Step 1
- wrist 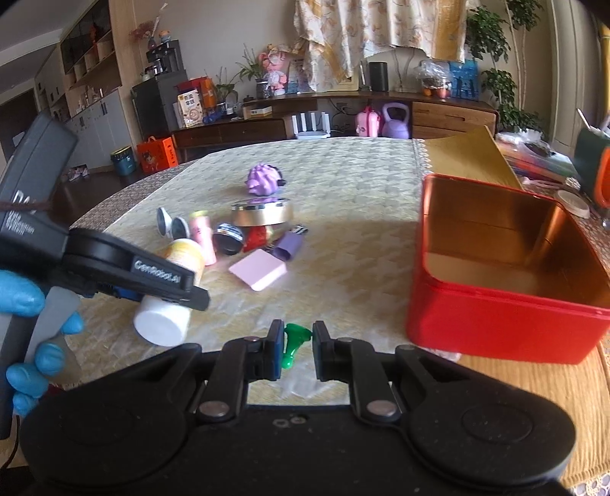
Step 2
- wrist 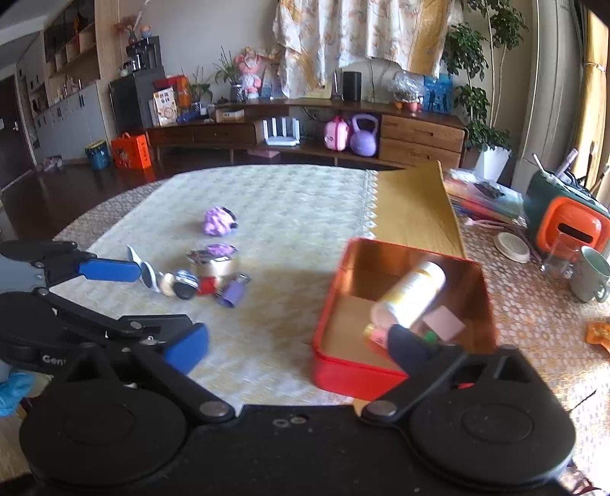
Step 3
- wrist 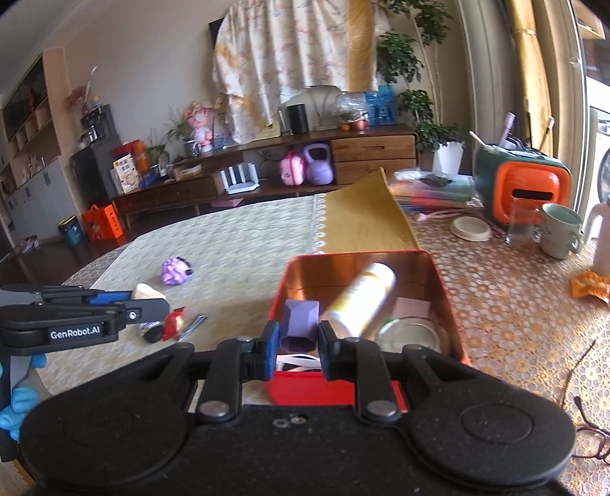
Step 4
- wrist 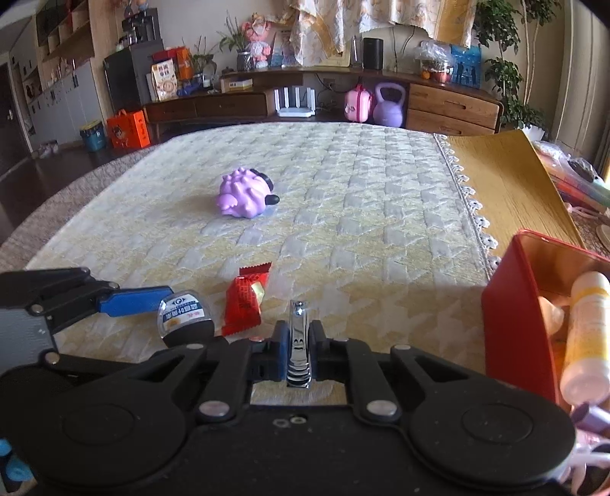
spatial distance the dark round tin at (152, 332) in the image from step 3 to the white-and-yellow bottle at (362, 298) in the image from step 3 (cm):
29.4
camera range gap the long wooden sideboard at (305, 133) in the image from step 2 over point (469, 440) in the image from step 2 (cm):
192.9
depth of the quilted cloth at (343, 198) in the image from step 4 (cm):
30.2
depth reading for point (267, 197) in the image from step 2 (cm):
58.6
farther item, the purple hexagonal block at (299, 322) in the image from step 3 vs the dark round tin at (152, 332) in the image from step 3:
dark round tin
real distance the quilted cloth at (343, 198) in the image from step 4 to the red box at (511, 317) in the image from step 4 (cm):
21.1
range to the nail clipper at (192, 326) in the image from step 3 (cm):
37.2
